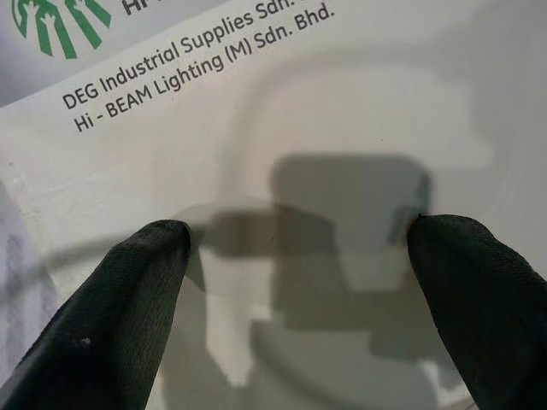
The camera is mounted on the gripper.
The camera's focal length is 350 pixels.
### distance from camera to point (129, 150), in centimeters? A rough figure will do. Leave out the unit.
10

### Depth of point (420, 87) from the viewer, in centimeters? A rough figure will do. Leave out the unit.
10

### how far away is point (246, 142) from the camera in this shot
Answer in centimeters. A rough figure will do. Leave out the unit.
10

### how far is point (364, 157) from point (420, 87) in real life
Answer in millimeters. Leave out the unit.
26

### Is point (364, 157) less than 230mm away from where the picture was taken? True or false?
true

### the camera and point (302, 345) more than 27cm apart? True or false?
false

